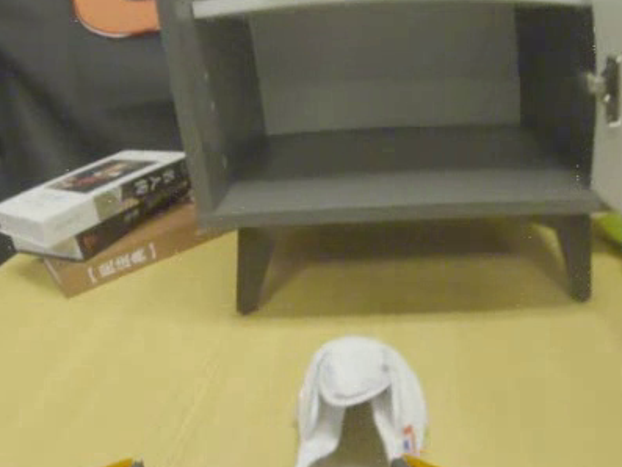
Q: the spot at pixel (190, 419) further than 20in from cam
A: no
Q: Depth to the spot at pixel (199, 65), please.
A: 16.0in
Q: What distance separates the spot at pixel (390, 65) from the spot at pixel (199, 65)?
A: 11.7in
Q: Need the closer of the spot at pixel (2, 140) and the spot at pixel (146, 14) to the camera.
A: the spot at pixel (146, 14)
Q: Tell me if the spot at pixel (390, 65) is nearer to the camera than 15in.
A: no
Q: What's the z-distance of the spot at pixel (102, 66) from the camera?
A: 32.8in
